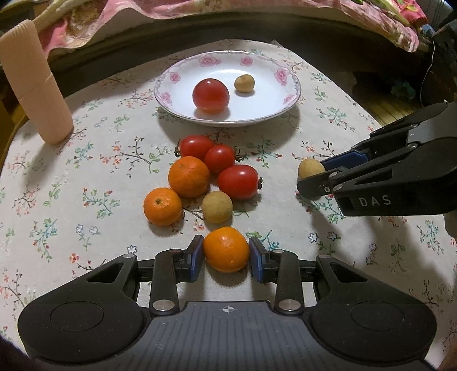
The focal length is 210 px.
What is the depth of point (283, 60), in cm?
33.7
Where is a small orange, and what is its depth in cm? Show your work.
Pixel: (226, 249)
Edges: (219, 228), (233, 271)
Size in the image = √((233 - 219)² + (271 - 228)²) = 45 px
Real size ≈ 3.1 cm
Distance from the camera = focal length · real size / size in the image = 210 · 3.1 / 45 = 14.5 cm
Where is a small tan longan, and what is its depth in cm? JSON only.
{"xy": [245, 83], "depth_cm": 25.3}
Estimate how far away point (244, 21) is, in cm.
33.2
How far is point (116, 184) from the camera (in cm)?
19.9
